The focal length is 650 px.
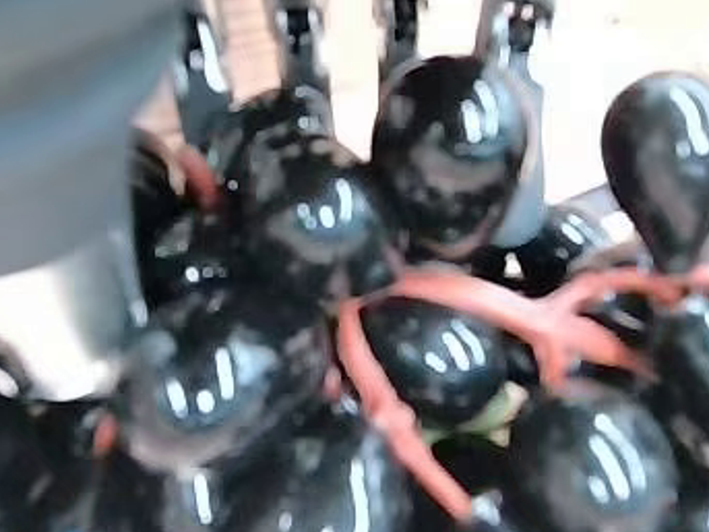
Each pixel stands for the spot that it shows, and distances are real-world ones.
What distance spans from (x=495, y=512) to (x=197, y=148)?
0.074m

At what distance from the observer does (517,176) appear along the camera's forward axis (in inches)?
3.64

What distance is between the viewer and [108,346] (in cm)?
7.9

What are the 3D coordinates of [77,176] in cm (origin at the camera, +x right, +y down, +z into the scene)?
(-2.6, -0.8, 5.8)

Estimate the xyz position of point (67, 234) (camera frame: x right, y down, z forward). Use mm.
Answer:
(-29, -3, 64)

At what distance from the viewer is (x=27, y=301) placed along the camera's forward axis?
0.223 feet

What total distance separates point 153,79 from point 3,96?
0.044 feet

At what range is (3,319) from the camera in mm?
69

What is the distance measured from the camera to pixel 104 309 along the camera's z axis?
74 millimetres

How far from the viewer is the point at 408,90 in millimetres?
90

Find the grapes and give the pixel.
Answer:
(443, 381)

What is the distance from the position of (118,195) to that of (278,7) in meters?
0.083

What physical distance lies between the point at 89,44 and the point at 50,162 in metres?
0.011

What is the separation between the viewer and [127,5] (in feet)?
0.168

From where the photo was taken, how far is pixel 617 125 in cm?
9.5
